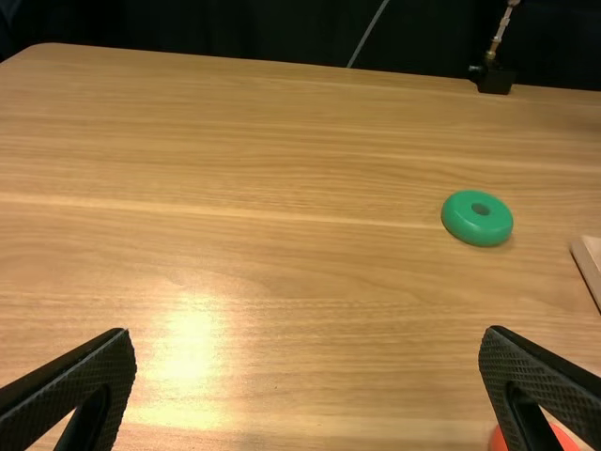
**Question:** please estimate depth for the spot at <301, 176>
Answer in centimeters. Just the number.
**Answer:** 35.6

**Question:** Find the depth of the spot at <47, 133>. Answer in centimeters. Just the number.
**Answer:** 37.4

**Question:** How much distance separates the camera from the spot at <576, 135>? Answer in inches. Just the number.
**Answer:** 18.5

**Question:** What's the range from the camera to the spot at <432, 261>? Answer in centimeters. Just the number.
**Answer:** 28.7

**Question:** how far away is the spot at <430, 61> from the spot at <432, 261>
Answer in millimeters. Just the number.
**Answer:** 535

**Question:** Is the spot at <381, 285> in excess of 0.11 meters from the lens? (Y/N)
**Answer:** Y

